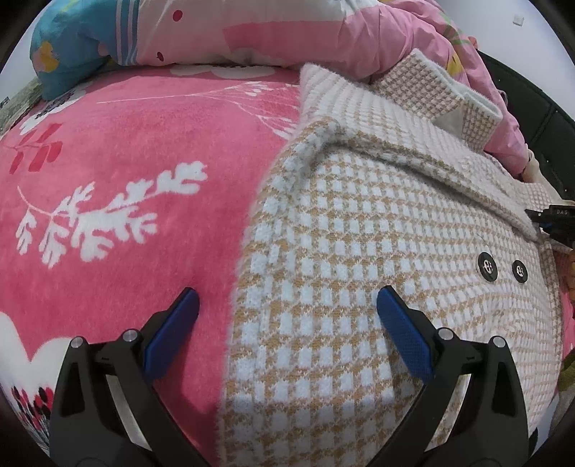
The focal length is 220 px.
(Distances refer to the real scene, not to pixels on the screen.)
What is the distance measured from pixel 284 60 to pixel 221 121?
6.81 inches

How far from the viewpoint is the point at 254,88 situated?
8.86 inches

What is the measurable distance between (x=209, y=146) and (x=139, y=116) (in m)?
0.107

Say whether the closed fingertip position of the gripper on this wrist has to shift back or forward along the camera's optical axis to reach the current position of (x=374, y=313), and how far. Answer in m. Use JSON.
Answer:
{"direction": "back", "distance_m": 0.033}

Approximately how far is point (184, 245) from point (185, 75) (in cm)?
29.8

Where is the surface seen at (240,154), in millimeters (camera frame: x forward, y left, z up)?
(135, 31, 48)

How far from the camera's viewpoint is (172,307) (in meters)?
0.075

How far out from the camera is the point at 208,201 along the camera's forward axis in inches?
4.32

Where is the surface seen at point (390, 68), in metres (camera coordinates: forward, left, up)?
(0.217, -0.138, 0.218)

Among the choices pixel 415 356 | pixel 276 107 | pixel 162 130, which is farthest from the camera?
pixel 276 107

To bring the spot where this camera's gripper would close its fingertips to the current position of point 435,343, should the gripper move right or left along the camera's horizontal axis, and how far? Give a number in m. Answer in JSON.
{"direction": "right", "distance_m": 0.052}

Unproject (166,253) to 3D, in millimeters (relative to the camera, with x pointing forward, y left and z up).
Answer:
(91, 57, -11)

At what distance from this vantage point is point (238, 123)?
0.528ft

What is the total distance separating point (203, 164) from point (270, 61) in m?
0.236

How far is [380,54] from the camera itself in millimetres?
195

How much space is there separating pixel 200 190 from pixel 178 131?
0.072m

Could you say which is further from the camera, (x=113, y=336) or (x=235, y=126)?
(x=235, y=126)

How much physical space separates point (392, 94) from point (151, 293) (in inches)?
14.16

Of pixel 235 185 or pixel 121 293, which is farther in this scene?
pixel 235 185

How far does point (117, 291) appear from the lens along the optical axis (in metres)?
0.075

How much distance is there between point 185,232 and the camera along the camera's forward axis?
0.323 feet

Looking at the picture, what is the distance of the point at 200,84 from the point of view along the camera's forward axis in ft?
0.740

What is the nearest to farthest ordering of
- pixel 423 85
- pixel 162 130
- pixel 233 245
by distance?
pixel 233 245, pixel 162 130, pixel 423 85

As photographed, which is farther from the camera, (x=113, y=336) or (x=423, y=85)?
(x=423, y=85)

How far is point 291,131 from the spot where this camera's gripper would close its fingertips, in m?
0.115

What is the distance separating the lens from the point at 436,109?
24.9 cm

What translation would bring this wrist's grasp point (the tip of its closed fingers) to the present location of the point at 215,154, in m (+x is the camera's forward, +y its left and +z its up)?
(0.000, 0.047, 0.082)
